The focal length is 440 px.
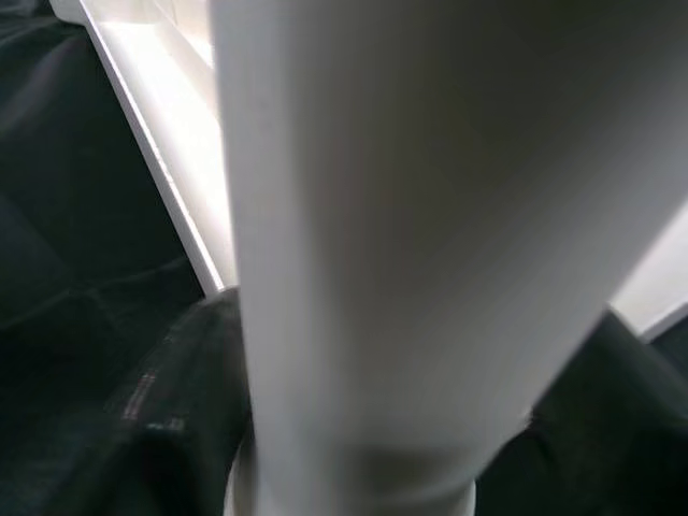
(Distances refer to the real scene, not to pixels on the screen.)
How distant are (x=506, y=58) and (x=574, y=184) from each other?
0.024 m

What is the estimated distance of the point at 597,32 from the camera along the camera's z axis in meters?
0.045

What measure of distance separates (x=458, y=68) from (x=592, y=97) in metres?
0.019

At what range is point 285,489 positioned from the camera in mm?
66

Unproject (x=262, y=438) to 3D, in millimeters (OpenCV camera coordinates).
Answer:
(-12, 28, 66)

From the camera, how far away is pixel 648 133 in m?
0.066

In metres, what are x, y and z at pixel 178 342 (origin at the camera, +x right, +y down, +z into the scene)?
(-0.024, 0.013, 0.063)

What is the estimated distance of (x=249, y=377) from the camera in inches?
2.62

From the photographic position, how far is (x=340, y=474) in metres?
0.060

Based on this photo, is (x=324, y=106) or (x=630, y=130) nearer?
(x=324, y=106)

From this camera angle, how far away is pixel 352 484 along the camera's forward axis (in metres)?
0.060

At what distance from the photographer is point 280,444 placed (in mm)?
64

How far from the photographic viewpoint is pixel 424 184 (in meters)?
0.048

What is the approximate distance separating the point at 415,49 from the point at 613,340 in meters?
0.053

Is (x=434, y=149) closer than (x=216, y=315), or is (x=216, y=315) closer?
(x=434, y=149)

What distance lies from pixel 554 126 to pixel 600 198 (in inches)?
0.99

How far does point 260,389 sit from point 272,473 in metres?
0.014

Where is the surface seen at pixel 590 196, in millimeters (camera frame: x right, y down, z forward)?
(36, -8, 64)

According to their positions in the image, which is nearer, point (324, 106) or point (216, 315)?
point (324, 106)

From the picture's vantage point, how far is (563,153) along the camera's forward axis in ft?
0.173

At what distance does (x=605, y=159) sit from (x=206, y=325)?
0.063 m
